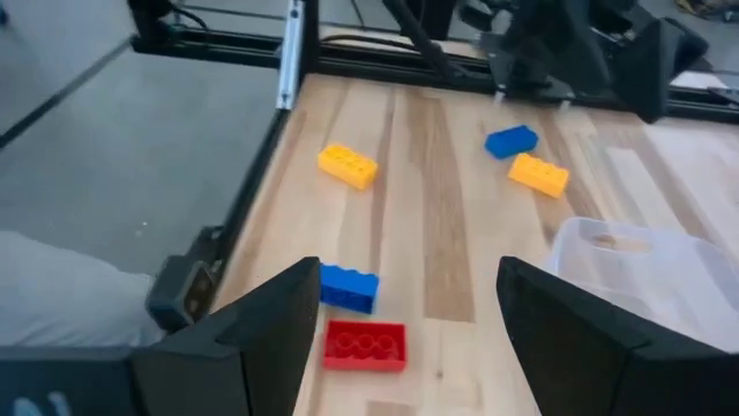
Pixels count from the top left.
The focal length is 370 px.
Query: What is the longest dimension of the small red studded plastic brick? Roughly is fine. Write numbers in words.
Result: Six centimetres.
